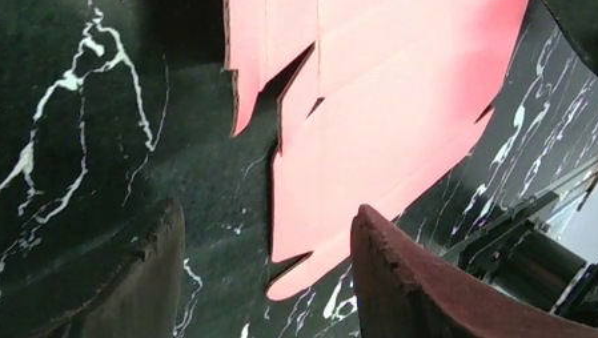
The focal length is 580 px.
Question: What distance separates the sheet at (385, 16) from the camera?
Answer: roughly 18.3 centimetres

Question: What distance separates pixel (336, 206) from the camera?
Answer: roughly 23.5 centimetres

Question: What distance separates pixel (221, 206) from the camera?
Answer: roughly 17.8 centimetres

Question: What distance separates pixel (255, 262) from the camera?
Answer: roughly 21.3 centimetres

Question: What distance separates pixel (592, 196) from the camera?
Answer: roughly 76.0 centimetres

Question: What distance separates pixel (340, 92) from the camera?
Answer: roughly 18.8 centimetres

Question: In this image, is pixel (468, 88) over 59 centimetres away from the camera?
Answer: no

Question: The sheet at (385, 16) and pixel (544, 318): distance?
Answer: roughly 12.6 centimetres

